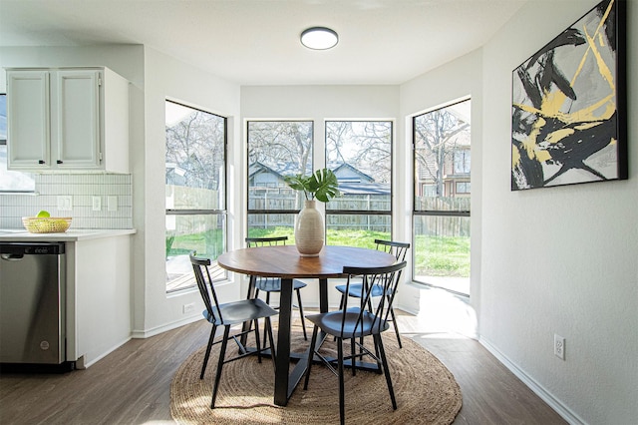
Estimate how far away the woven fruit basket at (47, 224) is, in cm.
256.6
